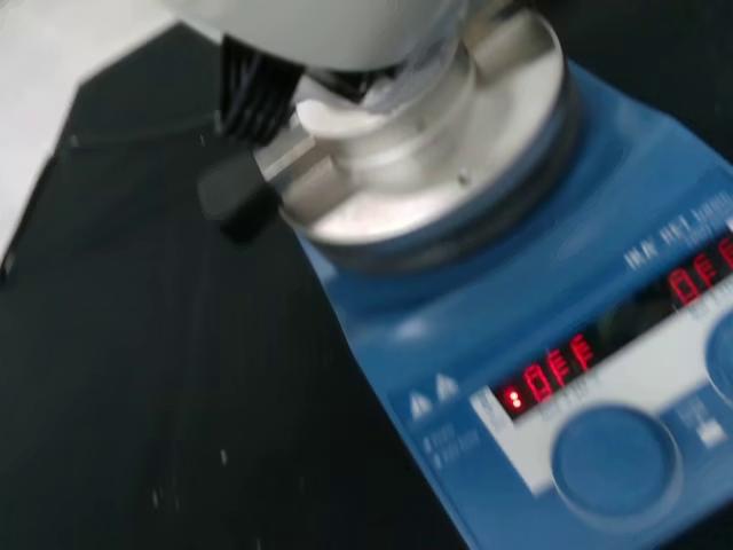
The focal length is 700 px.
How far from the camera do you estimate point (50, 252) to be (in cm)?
58.4

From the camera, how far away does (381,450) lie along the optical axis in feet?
1.051

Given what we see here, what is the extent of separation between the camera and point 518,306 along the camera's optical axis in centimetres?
30.6

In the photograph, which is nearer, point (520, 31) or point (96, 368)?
point (520, 31)

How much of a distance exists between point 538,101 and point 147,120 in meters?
0.443

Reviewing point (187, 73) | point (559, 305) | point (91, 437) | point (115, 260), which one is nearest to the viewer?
point (559, 305)

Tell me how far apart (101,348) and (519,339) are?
0.300 metres

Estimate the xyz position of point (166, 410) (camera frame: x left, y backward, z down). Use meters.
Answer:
(0.117, -0.406, 0.078)

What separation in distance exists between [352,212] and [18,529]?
27.6 centimetres

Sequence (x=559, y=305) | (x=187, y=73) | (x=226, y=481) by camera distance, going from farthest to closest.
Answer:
(x=187, y=73) > (x=226, y=481) > (x=559, y=305)

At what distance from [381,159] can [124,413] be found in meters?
0.233

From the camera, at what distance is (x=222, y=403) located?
387mm

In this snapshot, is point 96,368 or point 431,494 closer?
point 431,494

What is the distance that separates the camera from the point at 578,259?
30.4 cm

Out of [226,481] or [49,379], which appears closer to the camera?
[226,481]

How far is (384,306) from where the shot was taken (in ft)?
1.117

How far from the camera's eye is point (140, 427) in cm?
40.8

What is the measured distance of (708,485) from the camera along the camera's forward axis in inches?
9.51

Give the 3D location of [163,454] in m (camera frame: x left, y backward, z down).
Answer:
(0.114, -0.387, 0.098)

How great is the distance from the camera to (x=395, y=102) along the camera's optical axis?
0.288 meters

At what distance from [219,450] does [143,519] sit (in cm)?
5.2

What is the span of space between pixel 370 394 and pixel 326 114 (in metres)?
0.136

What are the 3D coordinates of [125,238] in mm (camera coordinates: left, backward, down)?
(188, -541, -29)
